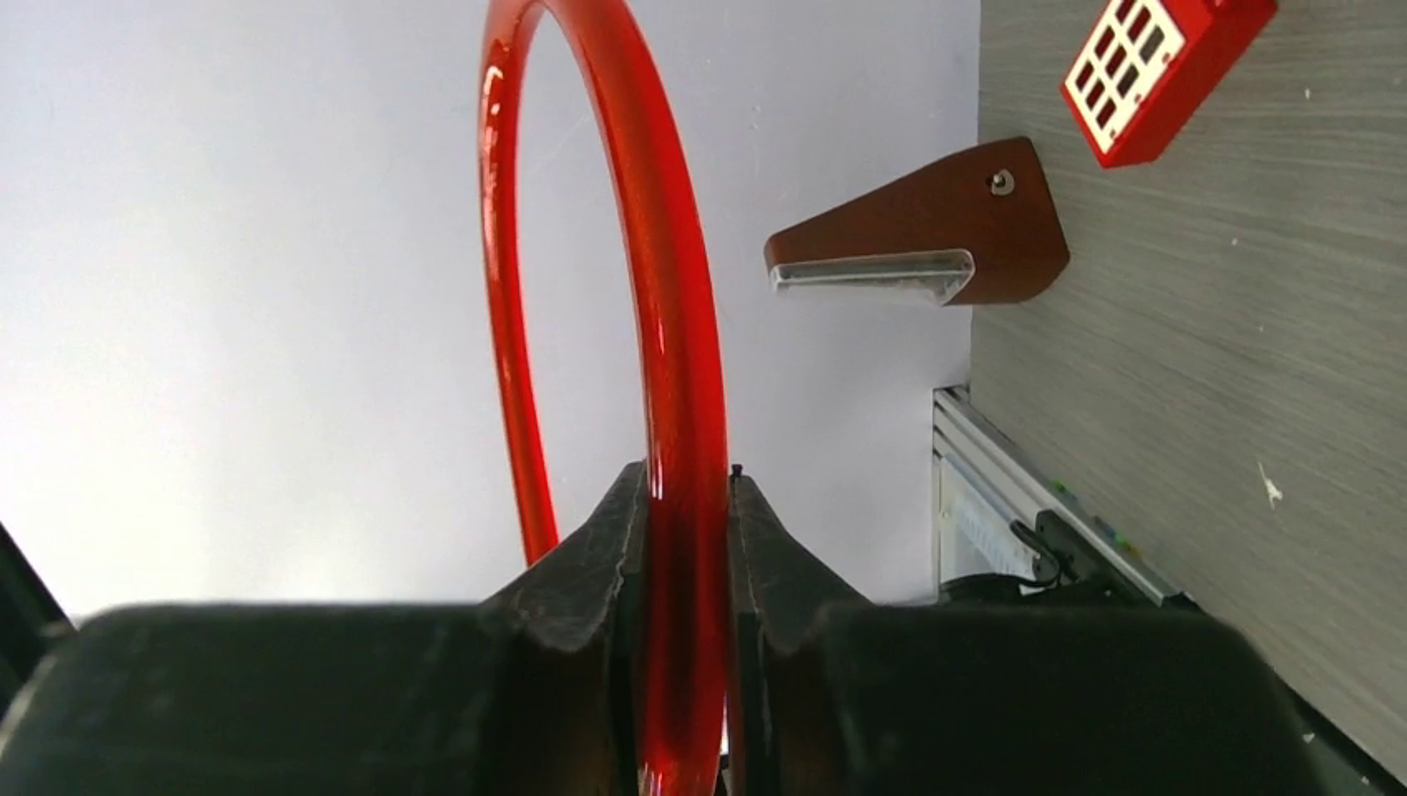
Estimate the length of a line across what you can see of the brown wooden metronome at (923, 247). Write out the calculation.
Physical size ≈ 18.2 cm
Edges: (806, 287), (1053, 205)
Apparent size = √((1053 − 806)² + (287 − 205)²) = 260 px
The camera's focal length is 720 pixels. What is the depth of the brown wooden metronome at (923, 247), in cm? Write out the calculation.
Depth = focal length × physical size ÷ apparent size = 720 × 18.2 ÷ 260 = 50.4 cm
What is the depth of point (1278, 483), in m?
0.36
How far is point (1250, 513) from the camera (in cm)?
37.9
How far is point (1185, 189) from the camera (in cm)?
38.4
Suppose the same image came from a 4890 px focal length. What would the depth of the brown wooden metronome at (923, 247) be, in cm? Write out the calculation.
Depth = focal length × physical size ÷ apparent size = 4890 × 18.2 ÷ 260 = 342.3 cm
